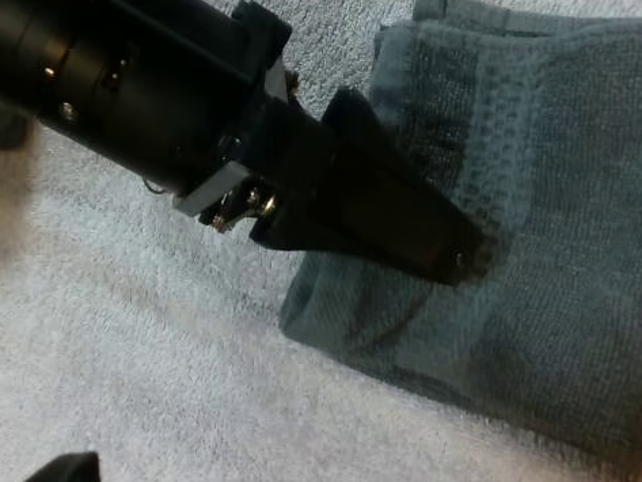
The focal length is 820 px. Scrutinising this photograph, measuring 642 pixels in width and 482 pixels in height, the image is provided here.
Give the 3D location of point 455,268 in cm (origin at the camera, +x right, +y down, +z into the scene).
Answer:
(5.0, 1.0, 30.9)

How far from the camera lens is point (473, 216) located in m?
0.321

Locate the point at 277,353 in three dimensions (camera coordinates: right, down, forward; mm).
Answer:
(-19, 49, 360)

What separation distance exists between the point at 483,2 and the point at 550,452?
17.9cm

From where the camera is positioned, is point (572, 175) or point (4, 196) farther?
point (4, 196)

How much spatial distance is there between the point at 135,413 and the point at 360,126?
20.9cm

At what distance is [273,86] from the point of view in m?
0.235

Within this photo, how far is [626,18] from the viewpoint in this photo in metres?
0.313

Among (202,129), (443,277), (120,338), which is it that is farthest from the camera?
(120,338)

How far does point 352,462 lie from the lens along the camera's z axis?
33.7 cm

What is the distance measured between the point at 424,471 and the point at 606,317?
9.2cm

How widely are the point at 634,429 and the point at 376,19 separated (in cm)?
19.8

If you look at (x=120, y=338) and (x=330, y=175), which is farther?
(x=120, y=338)

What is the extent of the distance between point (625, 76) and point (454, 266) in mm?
94

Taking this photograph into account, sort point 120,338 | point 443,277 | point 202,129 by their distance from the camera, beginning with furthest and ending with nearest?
point 120,338 > point 443,277 > point 202,129

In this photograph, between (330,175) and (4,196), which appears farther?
(4,196)

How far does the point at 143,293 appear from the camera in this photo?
0.401 meters

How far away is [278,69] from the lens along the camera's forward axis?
0.782 ft

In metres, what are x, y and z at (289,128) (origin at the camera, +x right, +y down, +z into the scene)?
(-0.008, -0.030, 0.222)

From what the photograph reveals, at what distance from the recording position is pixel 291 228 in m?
0.251

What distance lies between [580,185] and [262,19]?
140 mm

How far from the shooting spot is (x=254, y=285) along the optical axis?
14.65 inches

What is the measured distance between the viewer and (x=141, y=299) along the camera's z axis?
40.2 centimetres
